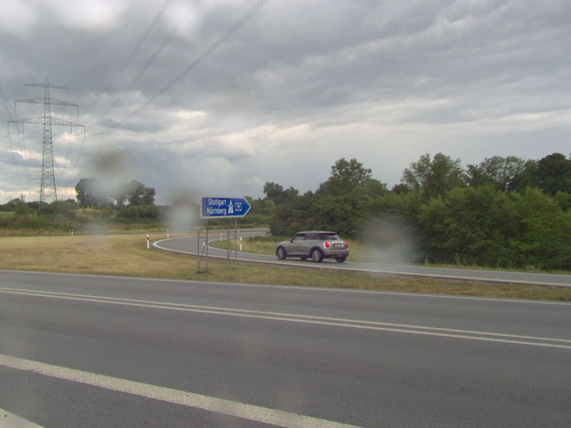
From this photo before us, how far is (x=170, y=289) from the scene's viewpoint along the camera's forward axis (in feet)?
35.8

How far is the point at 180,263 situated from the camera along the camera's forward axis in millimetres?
21027

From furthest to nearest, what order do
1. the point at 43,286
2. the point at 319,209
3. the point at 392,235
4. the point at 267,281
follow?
1. the point at 319,209
2. the point at 392,235
3. the point at 267,281
4. the point at 43,286

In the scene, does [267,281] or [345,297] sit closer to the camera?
[345,297]

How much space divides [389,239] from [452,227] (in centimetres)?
862

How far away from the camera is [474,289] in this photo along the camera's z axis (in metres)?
11.9

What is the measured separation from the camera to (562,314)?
27.6ft

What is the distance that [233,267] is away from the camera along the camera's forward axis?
1833 centimetres

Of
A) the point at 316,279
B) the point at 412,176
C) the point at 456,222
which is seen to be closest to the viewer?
the point at 316,279

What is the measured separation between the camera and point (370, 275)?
15486mm

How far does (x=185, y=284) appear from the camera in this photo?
488 inches

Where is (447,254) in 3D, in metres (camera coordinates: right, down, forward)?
(12.22, 3.05, 37.85)

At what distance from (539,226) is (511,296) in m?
26.2

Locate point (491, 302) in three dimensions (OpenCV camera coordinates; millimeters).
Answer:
(3915, 1657, 9658)

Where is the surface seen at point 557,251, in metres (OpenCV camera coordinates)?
(18.00, 2.47, 34.23)

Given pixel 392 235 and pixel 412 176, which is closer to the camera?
pixel 392 235

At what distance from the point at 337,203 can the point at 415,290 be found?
58.0 metres

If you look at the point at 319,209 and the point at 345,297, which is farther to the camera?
the point at 319,209

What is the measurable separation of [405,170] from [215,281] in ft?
220

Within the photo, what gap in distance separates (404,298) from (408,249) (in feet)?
105

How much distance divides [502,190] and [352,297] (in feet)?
111

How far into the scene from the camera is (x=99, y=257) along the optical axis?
24.7 meters

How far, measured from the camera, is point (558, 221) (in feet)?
116
